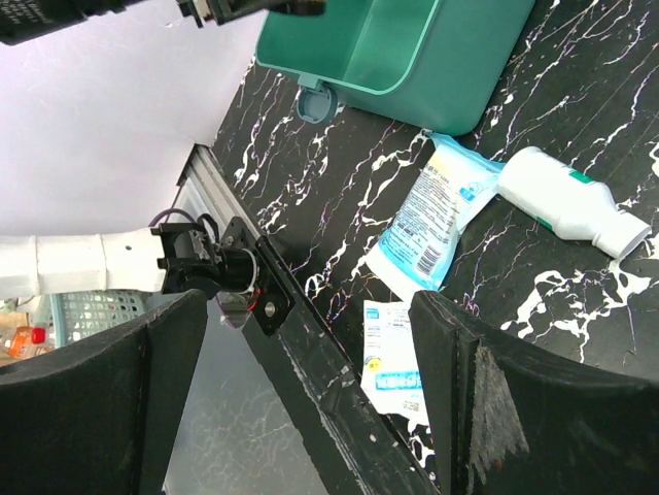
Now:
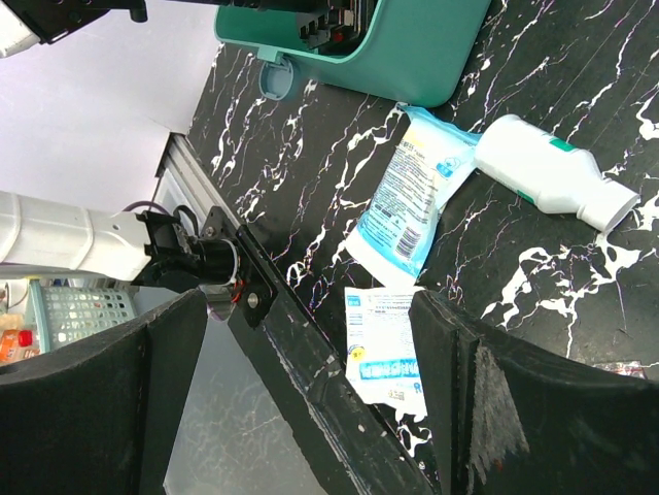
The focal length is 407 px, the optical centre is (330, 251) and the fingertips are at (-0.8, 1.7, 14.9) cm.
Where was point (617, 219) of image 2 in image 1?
[630, 247]
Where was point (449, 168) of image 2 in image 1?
[471, 193]
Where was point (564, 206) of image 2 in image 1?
[581, 233]
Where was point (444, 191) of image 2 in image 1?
[465, 214]
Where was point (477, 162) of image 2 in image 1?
[499, 188]
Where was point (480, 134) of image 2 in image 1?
[503, 163]
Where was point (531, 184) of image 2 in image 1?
[550, 211]
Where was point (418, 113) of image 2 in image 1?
[444, 141]
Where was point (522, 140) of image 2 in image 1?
[543, 171]
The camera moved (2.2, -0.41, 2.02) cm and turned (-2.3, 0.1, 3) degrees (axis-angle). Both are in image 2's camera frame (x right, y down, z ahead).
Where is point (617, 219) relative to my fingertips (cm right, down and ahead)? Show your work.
In image 1: (630, 247)
Lens distortion: small, but there's too little parallax to triangulate reliably
Depth ≈ 24.6 cm
Right of the camera ≈ 17.6 cm
Down from the camera ≈ -2.0 cm
From the fingertips = (right, down, depth) - fingertips = (17.6, -2.0, 24.6) - (-0.8, 1.7, 14.9) = (18.4, -3.7, 9.7) cm
Between the fingers? no
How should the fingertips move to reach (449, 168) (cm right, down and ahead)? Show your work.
In image 1: (471, 193)
Lens distortion: small
Corrected for the turn = (471, 193) rotated by (2.3, -0.1, -3) degrees = (468, 169)
Parallax in x = 468 - 449 = 19 px
Pixels from centre = 468 - 330 = 138 px
Depth = (focal length * move right - pixels from centre * move ahead) / parallax = (407 * 2.2 - 138 * 2.02) / 19 = (895.4 - 278.76) / 19 = 616.64 / 19 = 32.5 cm
Right of the camera = (x - centre x) * depth / focal length = (449 - 330) * 32.5 / 407 = 9.5 cm
Down from the camera = (y - centre y) * depth / focal length = (168 - 251) * 32.5 / 407 = -6.6 cm
From the fingertips = (right, down, depth) - fingertips = (9.5, -6.6, 32.5) - (-0.8, 1.7, 14.9) = (10.3, -8.3, 17.6) cm
Between the fingers? no
